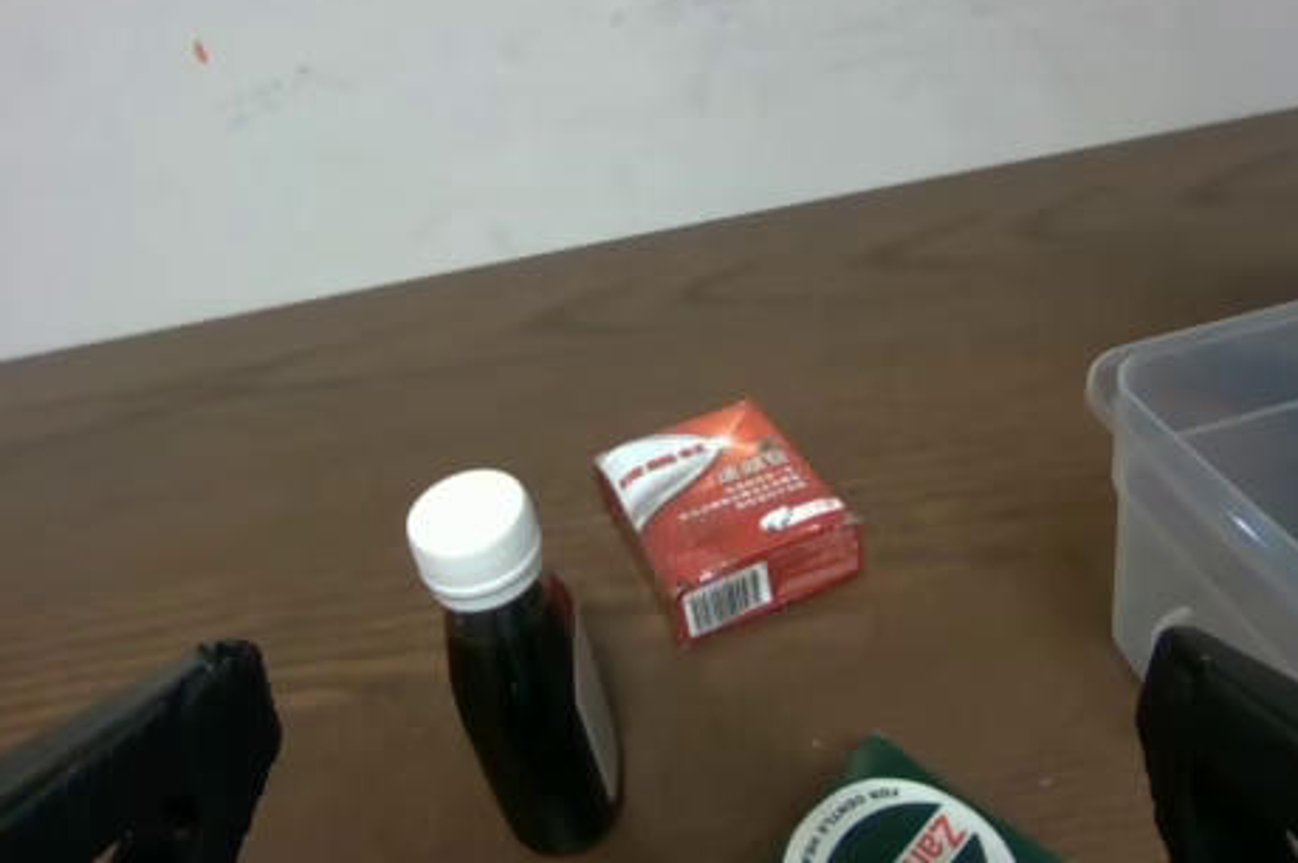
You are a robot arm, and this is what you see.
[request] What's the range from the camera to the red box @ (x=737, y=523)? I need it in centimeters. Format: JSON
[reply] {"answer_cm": 31.7}
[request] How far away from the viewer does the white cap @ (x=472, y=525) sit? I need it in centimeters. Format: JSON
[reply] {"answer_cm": 22.0}
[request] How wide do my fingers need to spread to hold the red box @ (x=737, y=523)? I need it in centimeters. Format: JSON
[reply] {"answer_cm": 6.9}
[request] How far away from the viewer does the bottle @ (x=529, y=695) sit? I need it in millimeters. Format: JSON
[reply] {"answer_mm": 231}
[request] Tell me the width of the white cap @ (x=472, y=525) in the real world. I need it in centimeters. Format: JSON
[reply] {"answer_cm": 2.8}
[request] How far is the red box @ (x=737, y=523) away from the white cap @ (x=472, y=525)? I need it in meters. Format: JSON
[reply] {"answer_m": 0.120}
